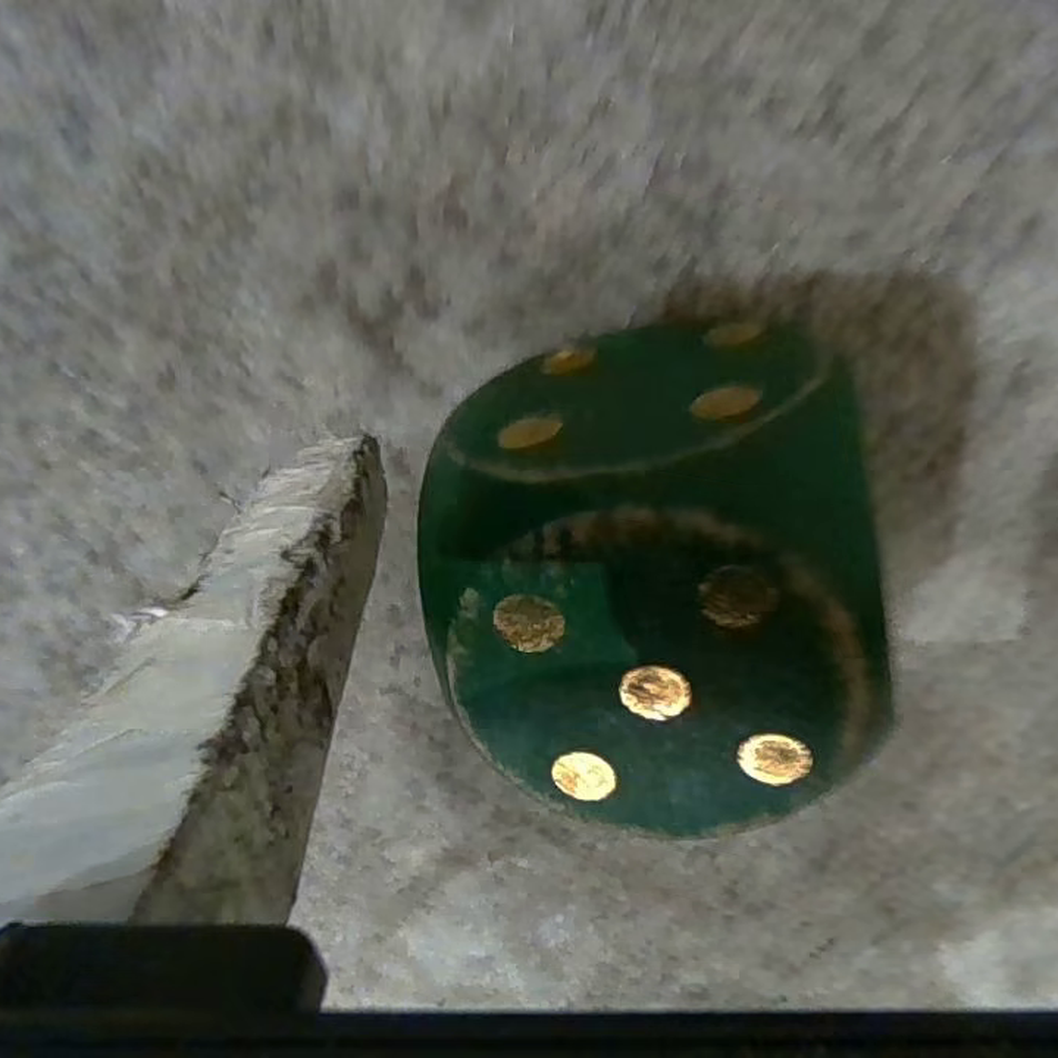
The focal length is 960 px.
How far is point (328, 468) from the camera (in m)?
0.118
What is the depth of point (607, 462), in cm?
10.0
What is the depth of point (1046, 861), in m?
0.173
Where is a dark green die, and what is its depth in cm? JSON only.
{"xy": [653, 588], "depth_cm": 9.6}
